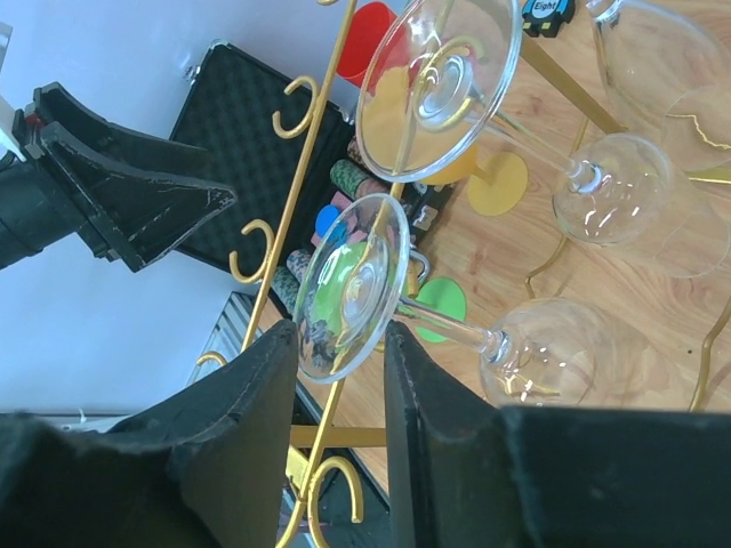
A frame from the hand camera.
Find the depth of the surface at (x=466, y=312).
a: 54.5 centimetres
b: 260.6 centimetres
c: 119.2 centimetres

a

Tell me how far into the scene the surface at (x=465, y=199) sits, measured from the camera.
a: 57.7 centimetres
b: 125.8 centimetres
c: 26.4 centimetres
d: 12.1 centimetres

a

From where the camera stands, is the surface at (x=45, y=338) or the surface at (x=634, y=357) closer?
a: the surface at (x=45, y=338)
b: the surface at (x=634, y=357)

b

Estimate how far from the lens the surface at (x=211, y=138) is.
a: 33.0 centimetres
b: 68.3 centimetres

b

How far does the surface at (x=57, y=348) lie from the point of view of this shot?
a: 76.6 centimetres
b: 146.8 centimetres

a

Quick one: depth of the surface at (x=139, y=344)?
a: 43.0 centimetres
b: 84.8 centimetres
c: 21.8 centimetres

b

Based on this photo, what's the distance between the surface at (x=45, y=338) and the surface at (x=634, y=357)?
a: 79.8 centimetres
b: 139.9 centimetres

a

The surface at (x=466, y=312) and the surface at (x=465, y=199): distance?
a: 13.4 centimetres
b: 4.7 centimetres
c: 7.9 centimetres

a

